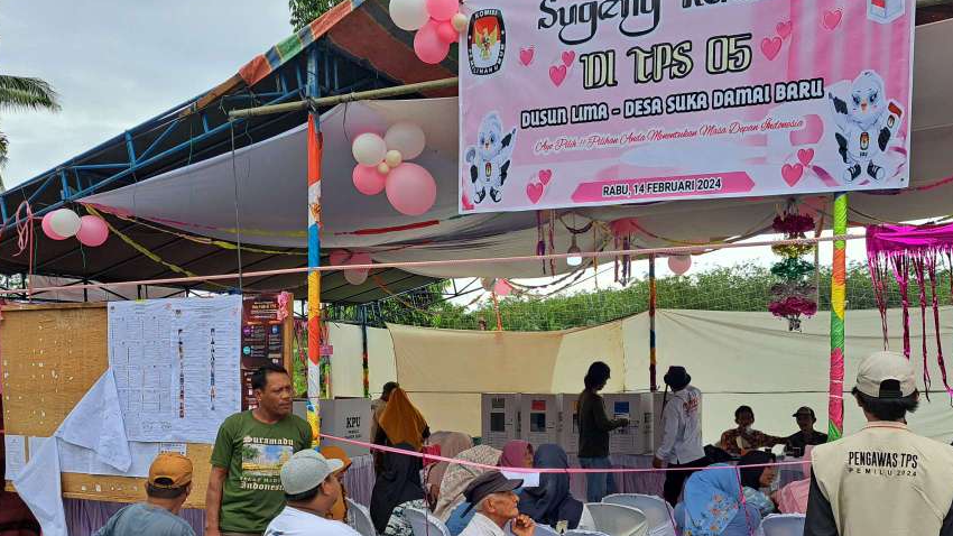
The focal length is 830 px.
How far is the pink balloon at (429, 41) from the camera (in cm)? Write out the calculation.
Edge pixels: (418, 29), (441, 62)
Real span ~ 20.5 cm
Span in the image = sqrt((441 - 418)**2 + (62 - 29)**2) = 40 px
Distance from the camera = focal length * real span / span in the image = 830 * 20.5 / 40 = 425.4 cm
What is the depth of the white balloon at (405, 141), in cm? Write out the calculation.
Edge pixels: (384, 139), (426, 139)
Real span ~ 25.2 cm
Span in the image = 426 - 384 = 42 px
Distance from the camera = focal length * real span / span in the image = 830 * 25.2 / 42 = 498.0 cm
